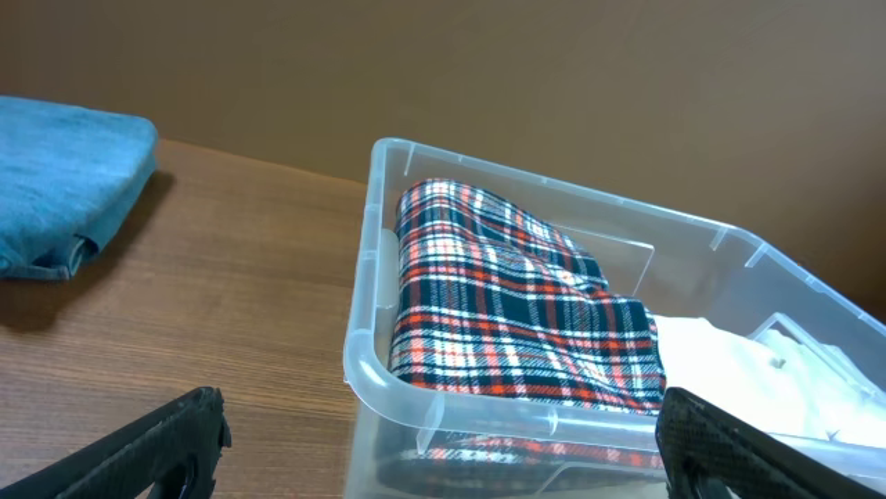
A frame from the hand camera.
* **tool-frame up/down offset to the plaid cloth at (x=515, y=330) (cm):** 7.5 down
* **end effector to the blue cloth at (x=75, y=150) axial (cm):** 30.8
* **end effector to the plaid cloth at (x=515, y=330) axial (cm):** 13.1
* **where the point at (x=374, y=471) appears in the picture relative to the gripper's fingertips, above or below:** below
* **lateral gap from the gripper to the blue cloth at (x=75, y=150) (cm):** 31.7 to the left
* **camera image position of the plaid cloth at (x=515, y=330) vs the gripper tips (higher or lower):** higher
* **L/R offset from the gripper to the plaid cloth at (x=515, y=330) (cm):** 3.9 to the right
